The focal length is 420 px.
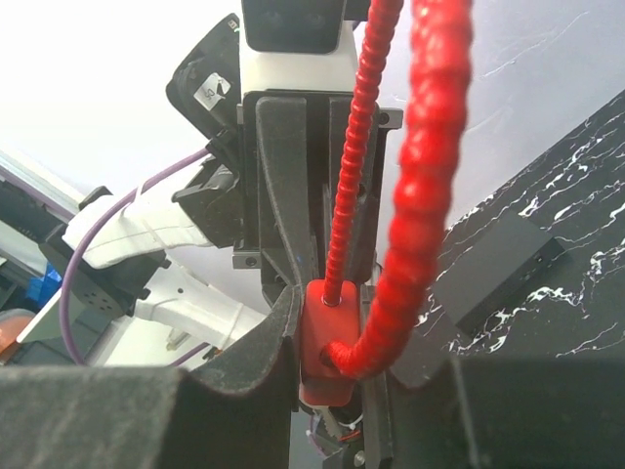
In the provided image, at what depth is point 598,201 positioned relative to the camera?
48.9cm

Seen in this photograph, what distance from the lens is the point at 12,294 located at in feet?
10.08

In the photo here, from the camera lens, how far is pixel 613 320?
38.3cm

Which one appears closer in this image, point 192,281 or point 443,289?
point 192,281

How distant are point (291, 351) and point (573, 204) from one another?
21.41 inches

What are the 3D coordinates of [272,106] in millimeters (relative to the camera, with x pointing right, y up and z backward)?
(-17, 55, -184)

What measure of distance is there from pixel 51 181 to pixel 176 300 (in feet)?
1.48

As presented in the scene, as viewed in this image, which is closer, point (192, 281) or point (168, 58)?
point (192, 281)

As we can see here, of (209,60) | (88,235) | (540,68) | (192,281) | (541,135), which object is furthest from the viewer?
(541,135)

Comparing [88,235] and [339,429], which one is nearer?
[88,235]

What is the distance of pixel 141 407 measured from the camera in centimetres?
3.4

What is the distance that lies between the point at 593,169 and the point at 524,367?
61.5 centimetres

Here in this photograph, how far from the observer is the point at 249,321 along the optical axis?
0.52 m

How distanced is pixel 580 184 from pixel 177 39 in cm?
61.3

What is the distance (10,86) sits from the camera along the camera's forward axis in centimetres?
71.5

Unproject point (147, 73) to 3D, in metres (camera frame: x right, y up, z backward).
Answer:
(-0.258, 0.253, -0.686)

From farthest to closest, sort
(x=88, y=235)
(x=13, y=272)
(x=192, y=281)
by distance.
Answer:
(x=13, y=272) > (x=192, y=281) > (x=88, y=235)

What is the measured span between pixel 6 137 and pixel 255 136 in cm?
76.3

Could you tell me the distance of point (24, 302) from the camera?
309.3cm

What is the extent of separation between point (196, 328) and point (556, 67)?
2.113 feet

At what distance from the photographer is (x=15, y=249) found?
10.125 feet

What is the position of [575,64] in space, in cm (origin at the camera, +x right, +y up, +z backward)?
(40.6, 26.2, -62.5)

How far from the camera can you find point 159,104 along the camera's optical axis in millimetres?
708
